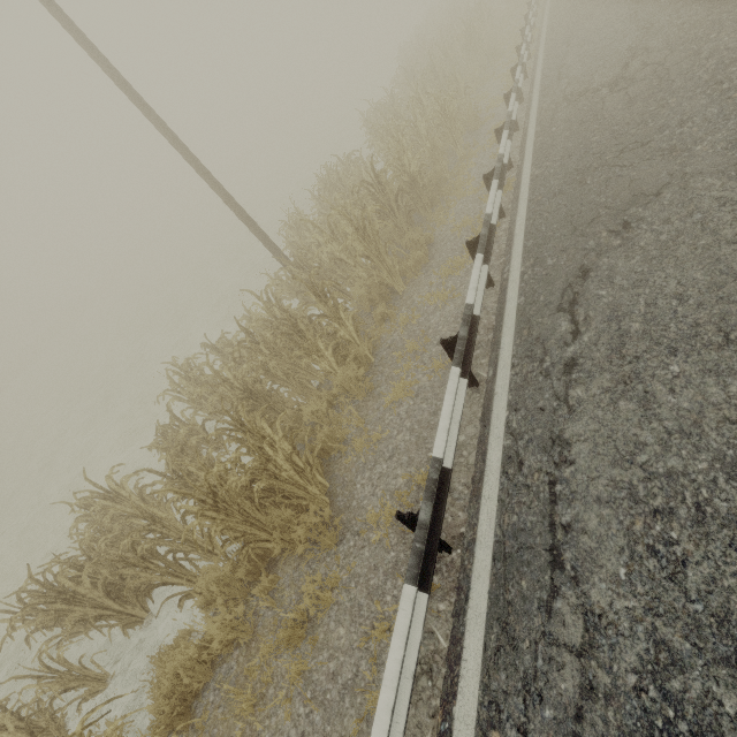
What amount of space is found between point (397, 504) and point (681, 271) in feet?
13.3

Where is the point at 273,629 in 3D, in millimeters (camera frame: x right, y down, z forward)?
(-1083, 2972, 4199)

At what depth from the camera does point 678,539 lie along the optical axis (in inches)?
103

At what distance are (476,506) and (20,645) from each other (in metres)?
10.4

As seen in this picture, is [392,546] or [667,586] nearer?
[667,586]

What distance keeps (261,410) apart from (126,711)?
4.65 metres

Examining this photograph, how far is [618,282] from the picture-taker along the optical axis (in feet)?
14.3

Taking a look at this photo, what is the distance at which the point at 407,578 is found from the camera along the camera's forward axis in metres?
2.72

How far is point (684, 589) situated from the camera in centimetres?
246

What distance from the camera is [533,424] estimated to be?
12.6ft

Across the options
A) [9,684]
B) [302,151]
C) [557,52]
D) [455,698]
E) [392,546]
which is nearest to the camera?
[455,698]

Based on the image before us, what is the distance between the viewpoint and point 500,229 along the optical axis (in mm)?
6867

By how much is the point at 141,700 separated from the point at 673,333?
8.06 m

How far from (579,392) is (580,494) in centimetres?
109

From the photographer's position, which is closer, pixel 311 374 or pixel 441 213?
pixel 311 374

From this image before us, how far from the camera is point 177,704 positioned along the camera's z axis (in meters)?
3.99

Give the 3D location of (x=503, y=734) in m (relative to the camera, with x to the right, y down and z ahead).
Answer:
(0.93, 2.51, 2.53)

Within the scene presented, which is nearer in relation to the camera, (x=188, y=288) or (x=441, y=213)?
(x=441, y=213)

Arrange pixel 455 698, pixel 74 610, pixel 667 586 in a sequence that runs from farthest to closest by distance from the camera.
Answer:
pixel 74 610 → pixel 455 698 → pixel 667 586

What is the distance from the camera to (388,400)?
221 inches
